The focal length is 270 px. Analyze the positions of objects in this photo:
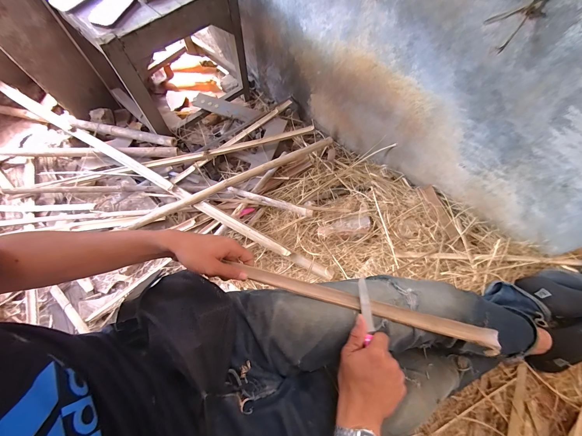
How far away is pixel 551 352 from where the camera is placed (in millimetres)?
650

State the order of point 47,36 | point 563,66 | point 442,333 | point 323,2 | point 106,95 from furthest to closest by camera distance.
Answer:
point 106,95
point 47,36
point 323,2
point 563,66
point 442,333

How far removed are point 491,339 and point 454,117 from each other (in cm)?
52.4

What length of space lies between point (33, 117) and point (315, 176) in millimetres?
1202

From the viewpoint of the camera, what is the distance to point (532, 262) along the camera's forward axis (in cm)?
75.4

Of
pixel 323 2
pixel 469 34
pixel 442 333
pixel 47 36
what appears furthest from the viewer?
pixel 47 36

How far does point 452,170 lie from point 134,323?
2.829 feet

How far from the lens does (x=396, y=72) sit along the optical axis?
0.69 m

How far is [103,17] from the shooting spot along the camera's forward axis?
81.5 cm

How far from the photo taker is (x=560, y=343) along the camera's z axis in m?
0.66

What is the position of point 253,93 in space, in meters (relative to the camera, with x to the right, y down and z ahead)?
(-0.170, -0.560, 1.190)

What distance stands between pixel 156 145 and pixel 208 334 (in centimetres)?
86.6

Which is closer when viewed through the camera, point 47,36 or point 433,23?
point 433,23

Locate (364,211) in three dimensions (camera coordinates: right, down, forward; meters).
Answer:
(0.243, -0.023, 0.880)

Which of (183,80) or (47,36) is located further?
(183,80)

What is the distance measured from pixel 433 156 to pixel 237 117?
0.74 meters

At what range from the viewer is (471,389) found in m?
0.66

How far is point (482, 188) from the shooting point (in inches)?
29.80

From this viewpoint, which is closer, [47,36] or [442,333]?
[442,333]

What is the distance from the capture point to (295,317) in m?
0.43

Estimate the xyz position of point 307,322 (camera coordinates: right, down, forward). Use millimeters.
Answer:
(26, 170, 429)

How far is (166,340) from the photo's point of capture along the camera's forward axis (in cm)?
34.5

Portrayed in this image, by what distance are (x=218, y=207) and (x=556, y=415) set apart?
106.4cm
